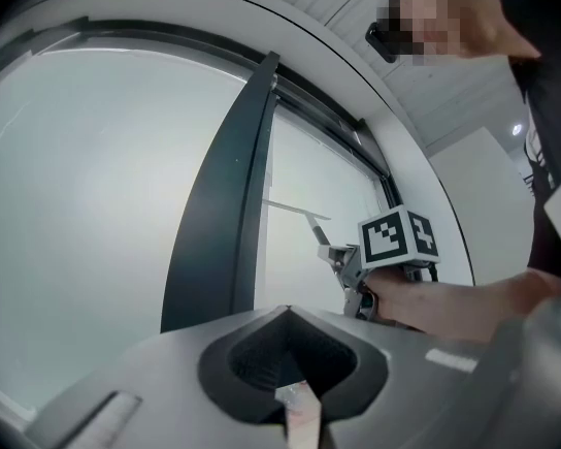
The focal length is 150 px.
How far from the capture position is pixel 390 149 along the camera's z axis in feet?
2.99

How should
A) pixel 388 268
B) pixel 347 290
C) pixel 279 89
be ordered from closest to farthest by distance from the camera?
pixel 388 268
pixel 347 290
pixel 279 89

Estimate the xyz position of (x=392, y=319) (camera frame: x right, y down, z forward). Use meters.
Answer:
(0.148, 0.126, 0.157)

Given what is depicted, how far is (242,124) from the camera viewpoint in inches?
11.74

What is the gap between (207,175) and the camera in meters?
0.22

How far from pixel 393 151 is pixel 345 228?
0.83 m

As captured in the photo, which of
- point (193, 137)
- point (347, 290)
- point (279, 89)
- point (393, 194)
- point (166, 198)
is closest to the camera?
point (347, 290)

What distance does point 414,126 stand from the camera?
3.932 ft

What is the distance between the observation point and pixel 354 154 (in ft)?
2.33

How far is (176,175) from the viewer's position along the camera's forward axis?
0.28m

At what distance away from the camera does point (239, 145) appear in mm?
271

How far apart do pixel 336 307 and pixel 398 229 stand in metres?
0.34

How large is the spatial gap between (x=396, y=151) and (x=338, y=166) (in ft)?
1.90

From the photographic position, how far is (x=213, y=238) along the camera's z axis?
7.49 inches

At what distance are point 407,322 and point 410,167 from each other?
1015 millimetres

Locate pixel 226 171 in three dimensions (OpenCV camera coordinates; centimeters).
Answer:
(-8.6, -8.3, 23.6)

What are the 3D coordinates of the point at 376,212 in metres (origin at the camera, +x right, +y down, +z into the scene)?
(0.530, -0.074, 0.771)

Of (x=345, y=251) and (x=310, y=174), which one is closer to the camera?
(x=345, y=251)

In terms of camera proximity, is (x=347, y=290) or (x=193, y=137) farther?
(x=193, y=137)

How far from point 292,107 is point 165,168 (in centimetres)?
51.1

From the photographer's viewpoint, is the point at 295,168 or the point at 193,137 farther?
the point at 295,168

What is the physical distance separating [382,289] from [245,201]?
245 millimetres

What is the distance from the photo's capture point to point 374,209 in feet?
2.52
